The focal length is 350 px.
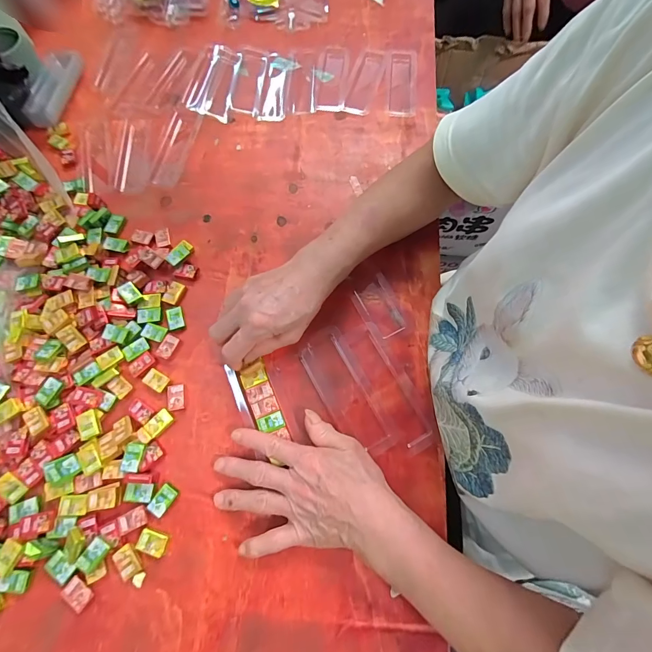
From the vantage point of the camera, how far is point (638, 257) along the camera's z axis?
6.67 inches

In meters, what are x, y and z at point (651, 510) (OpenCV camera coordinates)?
(0.149, 0.084, 0.159)

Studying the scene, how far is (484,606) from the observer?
10.31 inches

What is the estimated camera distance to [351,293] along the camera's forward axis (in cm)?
41.7

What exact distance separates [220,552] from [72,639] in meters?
0.13

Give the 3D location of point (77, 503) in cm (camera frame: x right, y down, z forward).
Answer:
(-22.9, 16.3, 35.4)

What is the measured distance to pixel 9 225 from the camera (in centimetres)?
44.3

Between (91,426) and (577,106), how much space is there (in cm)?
48.3

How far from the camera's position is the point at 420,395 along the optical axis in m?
0.37

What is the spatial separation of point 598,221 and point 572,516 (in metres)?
0.17

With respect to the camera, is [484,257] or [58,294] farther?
[58,294]

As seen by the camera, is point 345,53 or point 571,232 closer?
point 571,232

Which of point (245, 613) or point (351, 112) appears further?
point (351, 112)

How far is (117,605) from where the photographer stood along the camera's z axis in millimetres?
335

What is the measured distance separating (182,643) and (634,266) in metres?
0.43

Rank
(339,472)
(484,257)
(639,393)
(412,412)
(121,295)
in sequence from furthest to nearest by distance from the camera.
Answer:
(121,295) > (412,412) > (339,472) > (484,257) > (639,393)

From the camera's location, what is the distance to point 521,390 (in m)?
0.24

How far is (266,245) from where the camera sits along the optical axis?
437 millimetres

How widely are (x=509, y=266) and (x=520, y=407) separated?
0.329 ft

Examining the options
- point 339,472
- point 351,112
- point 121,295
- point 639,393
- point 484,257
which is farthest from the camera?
point 351,112

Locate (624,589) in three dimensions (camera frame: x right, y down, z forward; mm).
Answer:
(184, 162, 218)

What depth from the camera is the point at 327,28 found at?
0.55 m

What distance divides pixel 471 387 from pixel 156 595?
0.33 metres
